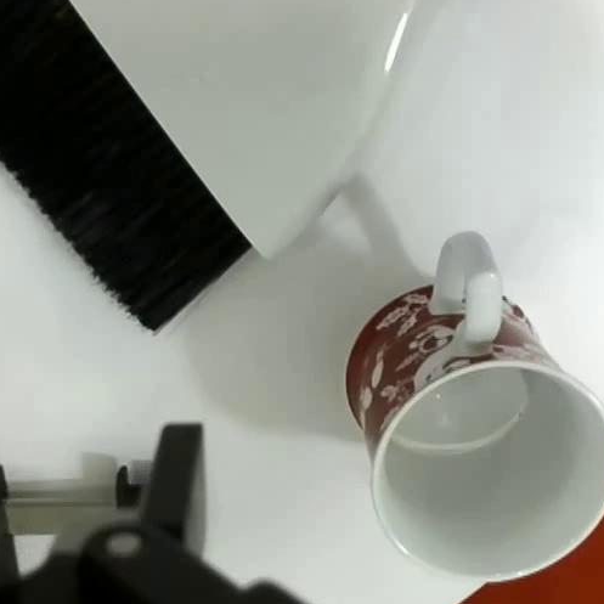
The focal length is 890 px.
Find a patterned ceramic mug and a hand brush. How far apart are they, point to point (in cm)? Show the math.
Patterned ceramic mug: pixel (491, 436), depth ≈ 42.3 cm
Hand brush: pixel (162, 72), depth ≈ 33.3 cm
Difference in the image plane ≈ 20.5 cm
Depth difference = 42.3 - 33.3 = 9.0 cm
Straight-line distance = sqrt(difference in the image plane^2 + depth difference^2) = sqrt(20.5^2 + 9.0^2) = 22.4 cm
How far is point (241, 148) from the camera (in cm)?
34.6
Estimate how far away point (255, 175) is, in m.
0.351
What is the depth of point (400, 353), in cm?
36.4
